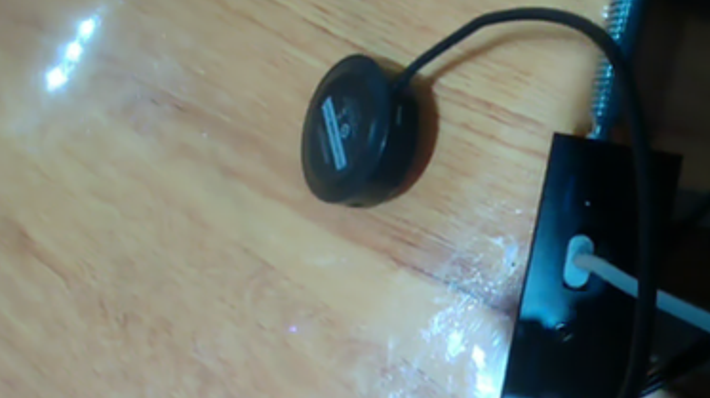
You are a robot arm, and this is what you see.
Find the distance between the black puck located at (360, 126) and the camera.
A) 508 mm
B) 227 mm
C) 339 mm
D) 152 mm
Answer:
C) 339 mm
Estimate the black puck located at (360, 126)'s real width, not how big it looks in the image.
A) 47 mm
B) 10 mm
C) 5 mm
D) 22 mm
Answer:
A) 47 mm
